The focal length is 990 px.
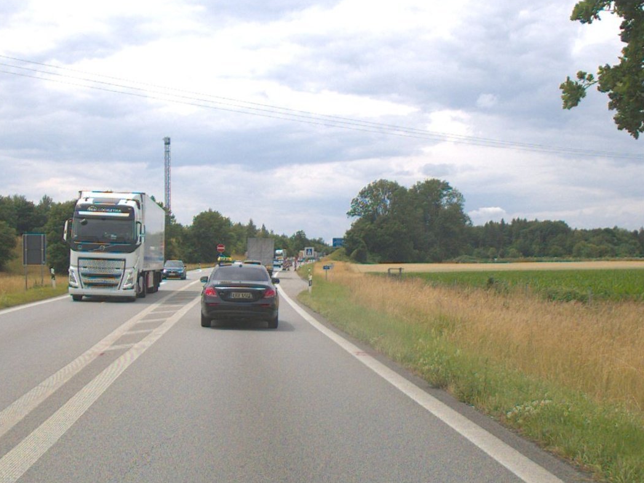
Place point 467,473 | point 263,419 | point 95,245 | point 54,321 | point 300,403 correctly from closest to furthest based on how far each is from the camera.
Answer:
point 467,473
point 263,419
point 300,403
point 54,321
point 95,245

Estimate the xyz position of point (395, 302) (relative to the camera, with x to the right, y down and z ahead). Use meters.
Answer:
(2.46, 1.94, 33.50)

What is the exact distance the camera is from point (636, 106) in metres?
9.71

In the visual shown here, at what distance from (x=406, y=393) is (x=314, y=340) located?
782 centimetres

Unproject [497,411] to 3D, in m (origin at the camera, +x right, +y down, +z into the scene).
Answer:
(1.81, 1.68, 10.42)

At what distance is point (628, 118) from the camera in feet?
31.8

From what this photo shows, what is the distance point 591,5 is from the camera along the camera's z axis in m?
9.53

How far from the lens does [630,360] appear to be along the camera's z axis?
44.7ft

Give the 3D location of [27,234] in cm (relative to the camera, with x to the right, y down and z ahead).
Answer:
(-1599, -39, 5298)

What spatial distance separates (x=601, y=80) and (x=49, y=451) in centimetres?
618

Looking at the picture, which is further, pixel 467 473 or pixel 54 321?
pixel 54 321

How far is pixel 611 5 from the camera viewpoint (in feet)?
32.0

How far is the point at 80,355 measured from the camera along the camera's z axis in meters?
15.3

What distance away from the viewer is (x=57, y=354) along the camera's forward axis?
15485 millimetres

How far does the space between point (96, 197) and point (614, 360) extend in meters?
27.5

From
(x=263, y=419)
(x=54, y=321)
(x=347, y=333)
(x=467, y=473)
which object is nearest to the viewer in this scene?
(x=467, y=473)

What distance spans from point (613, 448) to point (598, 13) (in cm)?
415

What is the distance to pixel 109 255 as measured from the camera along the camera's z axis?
36815 millimetres

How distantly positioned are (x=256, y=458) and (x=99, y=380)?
525 centimetres

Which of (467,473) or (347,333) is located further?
(347,333)

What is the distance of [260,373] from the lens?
13.2 metres

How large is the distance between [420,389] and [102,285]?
26283mm

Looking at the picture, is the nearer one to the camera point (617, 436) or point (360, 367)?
point (617, 436)
